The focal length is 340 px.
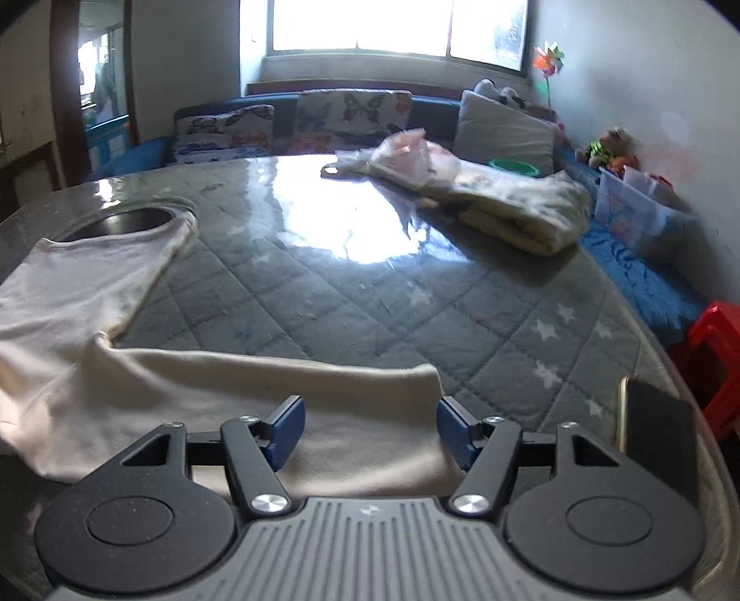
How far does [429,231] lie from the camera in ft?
1.163

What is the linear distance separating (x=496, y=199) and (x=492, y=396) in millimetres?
238

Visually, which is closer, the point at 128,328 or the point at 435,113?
the point at 128,328

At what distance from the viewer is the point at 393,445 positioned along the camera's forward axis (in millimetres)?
155

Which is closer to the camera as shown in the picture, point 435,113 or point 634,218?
point 634,218

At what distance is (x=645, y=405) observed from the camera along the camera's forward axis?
6.75 inches

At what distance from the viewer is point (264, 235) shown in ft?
1.091

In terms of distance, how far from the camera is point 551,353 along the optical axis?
0.727ft

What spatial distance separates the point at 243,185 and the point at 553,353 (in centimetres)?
45.4

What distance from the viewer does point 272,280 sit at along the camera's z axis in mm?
272

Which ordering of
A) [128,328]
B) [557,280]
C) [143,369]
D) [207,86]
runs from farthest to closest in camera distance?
[207,86], [557,280], [128,328], [143,369]

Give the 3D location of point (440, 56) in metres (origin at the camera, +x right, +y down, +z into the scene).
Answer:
(0.544, -2.025, 2.017)

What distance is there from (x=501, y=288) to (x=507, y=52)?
2.938m

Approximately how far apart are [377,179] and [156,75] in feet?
7.044

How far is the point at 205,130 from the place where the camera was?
60.52 inches

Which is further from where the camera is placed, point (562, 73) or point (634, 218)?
point (562, 73)

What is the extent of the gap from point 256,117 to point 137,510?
6.530 feet

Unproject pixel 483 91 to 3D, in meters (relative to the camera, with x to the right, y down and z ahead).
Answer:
(0.675, -1.362, 1.630)

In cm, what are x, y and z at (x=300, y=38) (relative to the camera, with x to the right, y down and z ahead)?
(-53.9, -219.0, 194.9)

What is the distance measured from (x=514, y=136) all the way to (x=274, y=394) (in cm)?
195.2

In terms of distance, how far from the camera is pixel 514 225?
0.334m

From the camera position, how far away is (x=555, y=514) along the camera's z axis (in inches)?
1.80

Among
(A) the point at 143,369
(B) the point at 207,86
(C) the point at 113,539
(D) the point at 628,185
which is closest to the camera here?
(C) the point at 113,539
